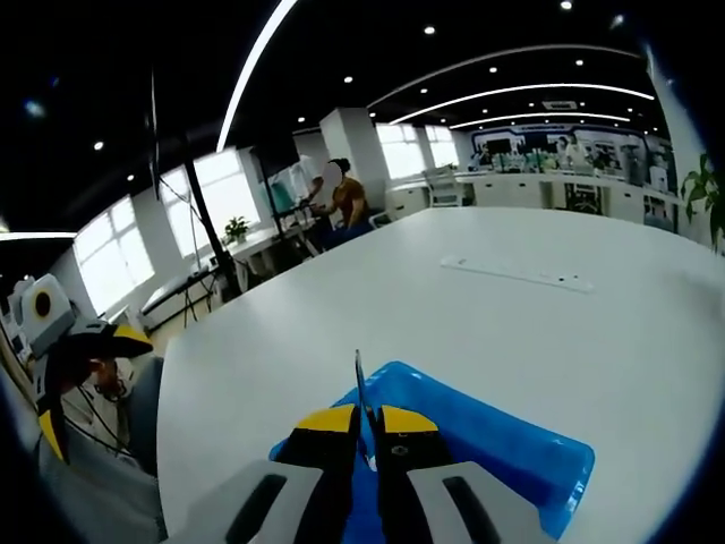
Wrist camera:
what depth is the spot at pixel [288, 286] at 23.0 inches.
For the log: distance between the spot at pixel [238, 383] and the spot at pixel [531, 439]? ~13.0 inches
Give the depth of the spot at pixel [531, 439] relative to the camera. Roughly 3.6 inches from the viewpoint.
